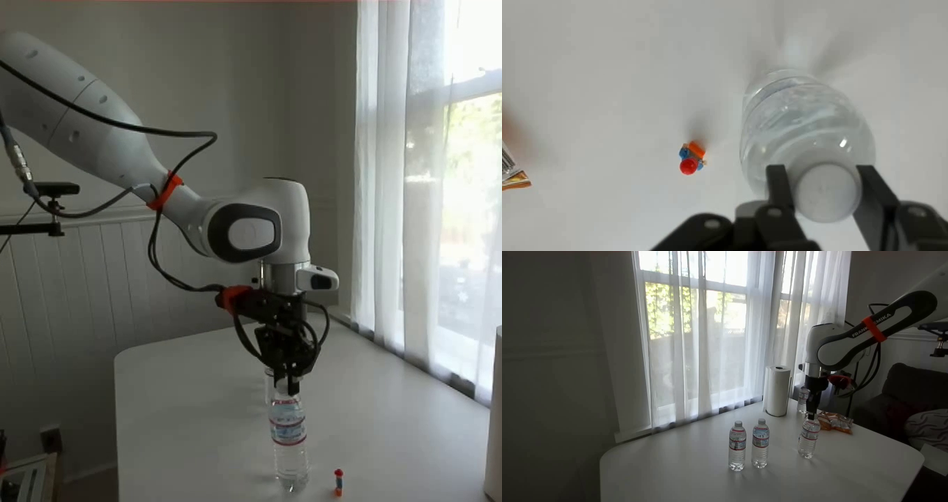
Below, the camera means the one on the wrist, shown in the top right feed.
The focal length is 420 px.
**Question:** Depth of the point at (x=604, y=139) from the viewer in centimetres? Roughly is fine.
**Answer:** approx. 37 centimetres

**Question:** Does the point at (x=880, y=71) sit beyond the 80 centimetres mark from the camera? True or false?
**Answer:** false

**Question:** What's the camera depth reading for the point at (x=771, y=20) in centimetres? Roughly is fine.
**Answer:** approx. 33 centimetres

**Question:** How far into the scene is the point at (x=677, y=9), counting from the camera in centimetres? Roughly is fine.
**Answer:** approx. 33 centimetres

